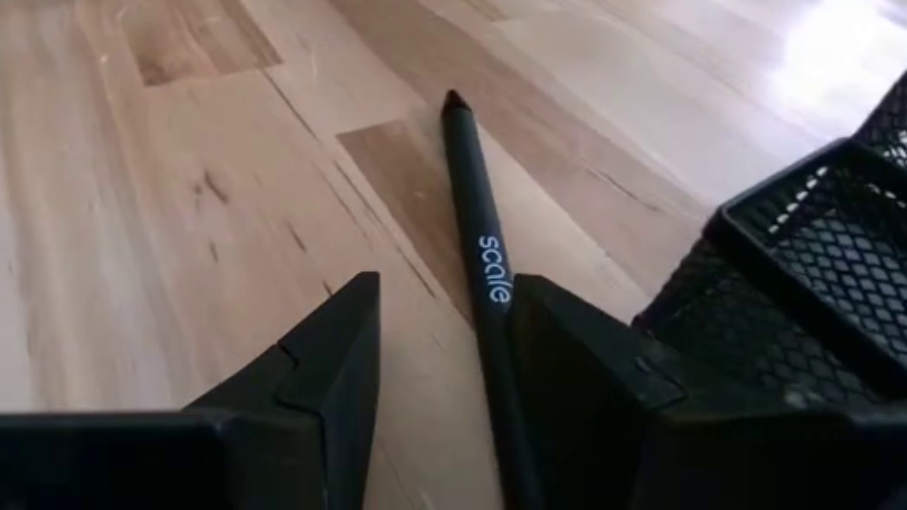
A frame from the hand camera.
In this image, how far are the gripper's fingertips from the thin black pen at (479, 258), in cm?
2cm
